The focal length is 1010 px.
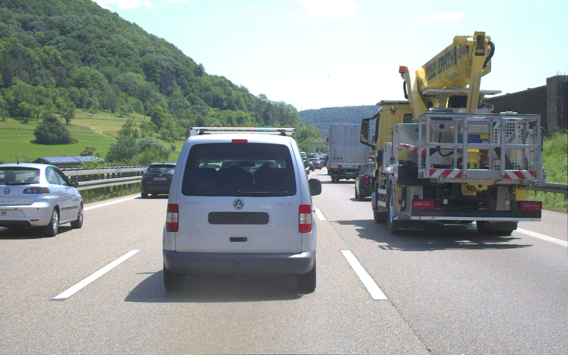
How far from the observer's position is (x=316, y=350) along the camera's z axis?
26.5ft

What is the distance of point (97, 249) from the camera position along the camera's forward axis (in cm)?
1694

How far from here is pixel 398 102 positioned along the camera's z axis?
2506 centimetres

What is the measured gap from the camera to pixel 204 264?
10.6 m

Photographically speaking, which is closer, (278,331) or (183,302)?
(278,331)

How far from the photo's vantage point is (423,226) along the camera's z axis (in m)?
19.8

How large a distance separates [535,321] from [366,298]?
220cm

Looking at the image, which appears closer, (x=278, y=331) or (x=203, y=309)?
(x=278, y=331)

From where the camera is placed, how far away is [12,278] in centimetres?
1281

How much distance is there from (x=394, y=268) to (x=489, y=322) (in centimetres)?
464

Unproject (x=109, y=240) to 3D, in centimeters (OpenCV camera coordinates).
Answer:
(-326, 124, 1907)

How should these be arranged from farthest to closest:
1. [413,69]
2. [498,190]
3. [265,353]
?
[413,69]
[498,190]
[265,353]

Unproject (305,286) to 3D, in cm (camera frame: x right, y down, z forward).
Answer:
(26, 125, 1134)

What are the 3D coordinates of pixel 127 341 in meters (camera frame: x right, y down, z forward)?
(-1.29, 1.39, 8.49)

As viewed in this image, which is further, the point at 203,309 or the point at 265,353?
the point at 203,309

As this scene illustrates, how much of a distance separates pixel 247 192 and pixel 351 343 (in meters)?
2.94

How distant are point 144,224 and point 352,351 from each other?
15.7m

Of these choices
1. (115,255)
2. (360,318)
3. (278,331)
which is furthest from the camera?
(115,255)

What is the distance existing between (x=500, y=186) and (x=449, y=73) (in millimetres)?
3389

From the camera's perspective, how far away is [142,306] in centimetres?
1047

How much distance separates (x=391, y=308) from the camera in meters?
10.4

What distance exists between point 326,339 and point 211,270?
2435 millimetres

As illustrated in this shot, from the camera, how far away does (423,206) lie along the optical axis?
19.4 metres
